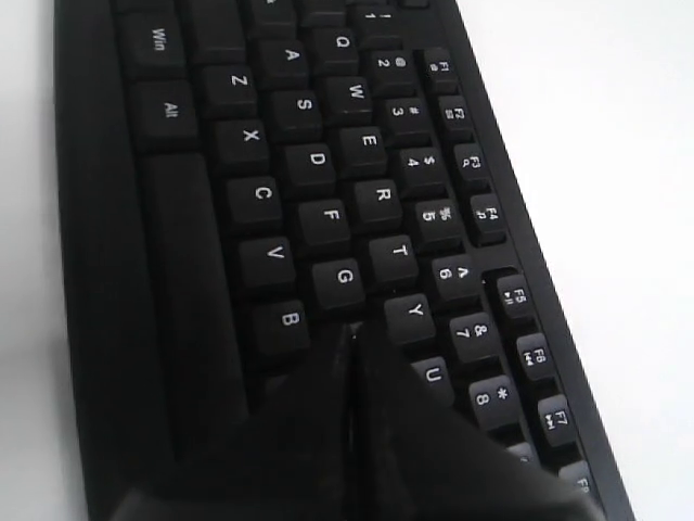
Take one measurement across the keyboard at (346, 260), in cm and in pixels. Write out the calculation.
Physical size: about 14.8 cm
Edge pixels: (64, 260), (542, 260)
Size in the image = 542 - 64 = 478 px
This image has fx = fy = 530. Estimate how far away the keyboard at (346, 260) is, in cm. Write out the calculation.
Depth = focal length * physical size / size in the image = 530 * 14.8 / 478 = 16.4 cm
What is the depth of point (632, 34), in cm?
27.6
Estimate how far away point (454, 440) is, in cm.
7.0
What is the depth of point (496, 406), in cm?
15.7
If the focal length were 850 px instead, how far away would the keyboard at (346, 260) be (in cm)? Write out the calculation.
Depth = focal length * physical size / size in the image = 850 * 14.8 / 478 = 26.3 cm
